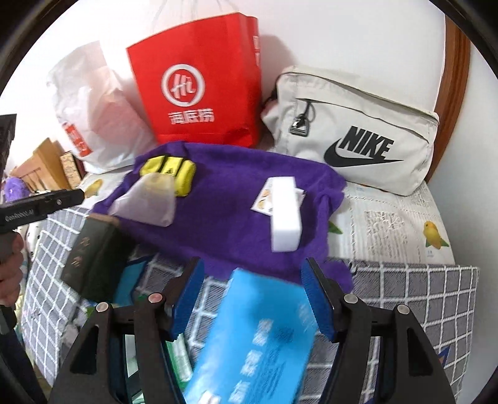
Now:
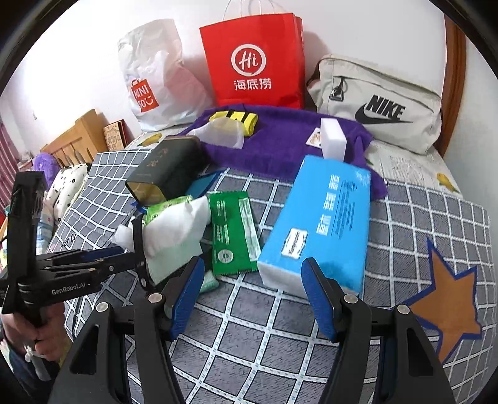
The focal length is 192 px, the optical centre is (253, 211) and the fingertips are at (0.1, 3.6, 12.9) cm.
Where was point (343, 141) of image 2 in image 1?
[295, 231]
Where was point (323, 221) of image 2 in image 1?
[240, 387]
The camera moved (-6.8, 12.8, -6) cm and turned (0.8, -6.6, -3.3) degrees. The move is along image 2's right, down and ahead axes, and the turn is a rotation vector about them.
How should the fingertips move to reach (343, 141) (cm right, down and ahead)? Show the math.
In image 1: (295, 231)
Lens distortion: too large to triangulate
Estimated depth ≈ 24.5 cm
Right of the camera ≈ 13.2 cm
Down from the camera ≈ -10.2 cm
From the fingertips = (right, down, depth) − fingertips = (13.2, -10.2, 24.5) − (0.1, 3.6, 12.9) = (13.1, -13.8, 11.6) cm
Between the fingers? no
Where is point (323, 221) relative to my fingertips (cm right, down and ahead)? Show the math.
In image 1: (240, 387)
Lens distortion: too large to triangulate
Estimated depth ≈ 15.9 cm
Right of the camera ≈ 6.1 cm
Down from the camera ≈ 0.8 cm
From the fingertips = (right, down, depth) − fingertips = (6.1, 0.8, 15.9) − (0.1, 3.6, 12.9) = (6.0, -2.8, 3.0) cm
Between the fingers? no
